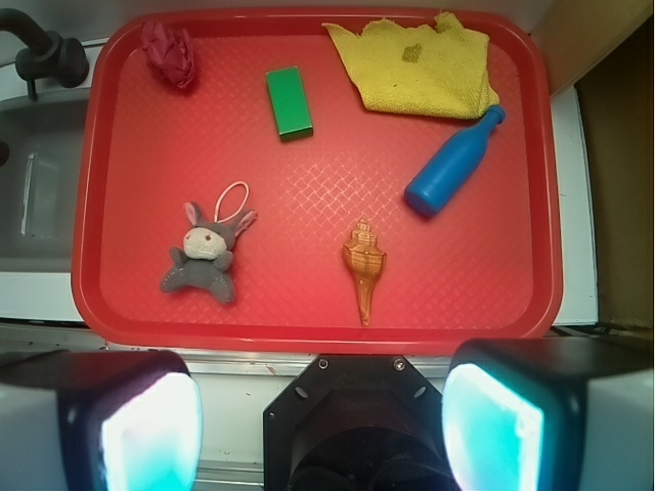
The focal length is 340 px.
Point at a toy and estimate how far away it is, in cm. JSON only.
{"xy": [364, 260], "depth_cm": 27.5}
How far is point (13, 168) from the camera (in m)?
0.33
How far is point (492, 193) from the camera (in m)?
0.30
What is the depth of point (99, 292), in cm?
30.5
